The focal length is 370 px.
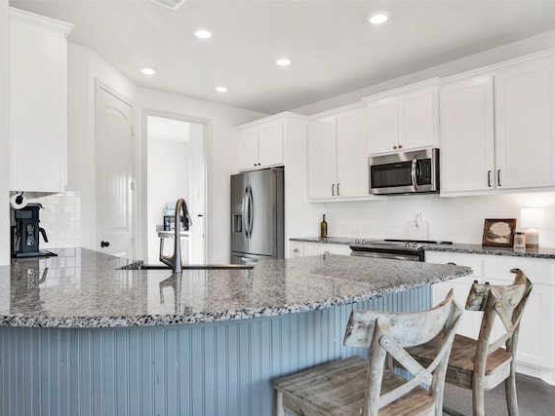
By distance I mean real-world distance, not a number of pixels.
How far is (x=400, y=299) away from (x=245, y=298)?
1035 millimetres

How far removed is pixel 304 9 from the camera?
2.65 metres

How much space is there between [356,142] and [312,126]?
74 centimetres

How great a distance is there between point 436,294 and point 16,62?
344cm

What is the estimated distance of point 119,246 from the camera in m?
3.82

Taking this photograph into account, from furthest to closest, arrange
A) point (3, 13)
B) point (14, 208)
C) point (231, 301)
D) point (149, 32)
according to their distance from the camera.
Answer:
point (149, 32)
point (14, 208)
point (3, 13)
point (231, 301)

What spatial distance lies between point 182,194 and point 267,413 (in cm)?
738

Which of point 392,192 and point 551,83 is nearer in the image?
point 551,83

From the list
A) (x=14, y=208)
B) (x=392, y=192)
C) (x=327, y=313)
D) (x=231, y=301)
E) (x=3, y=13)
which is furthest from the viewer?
(x=392, y=192)

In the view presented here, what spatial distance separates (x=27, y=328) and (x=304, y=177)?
12.3ft

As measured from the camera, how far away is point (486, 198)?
10.8 feet

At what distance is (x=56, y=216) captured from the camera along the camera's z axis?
10.0 feet

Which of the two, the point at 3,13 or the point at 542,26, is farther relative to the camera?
the point at 542,26

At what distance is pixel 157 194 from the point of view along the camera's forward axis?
7.87 m

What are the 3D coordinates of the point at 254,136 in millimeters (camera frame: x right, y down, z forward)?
(-307, -942, 4890)

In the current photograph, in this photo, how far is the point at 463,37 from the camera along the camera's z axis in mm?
3072

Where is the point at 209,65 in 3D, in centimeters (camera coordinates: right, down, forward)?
(-68, -141, 368)

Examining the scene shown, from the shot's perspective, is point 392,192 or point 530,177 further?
point 392,192

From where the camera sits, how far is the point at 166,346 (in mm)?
1162

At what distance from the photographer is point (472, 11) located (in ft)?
8.69

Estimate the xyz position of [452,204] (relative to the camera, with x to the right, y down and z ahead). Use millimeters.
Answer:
(1692, -38, 3545)

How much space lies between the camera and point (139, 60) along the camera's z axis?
3564 mm

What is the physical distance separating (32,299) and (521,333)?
3.02 meters
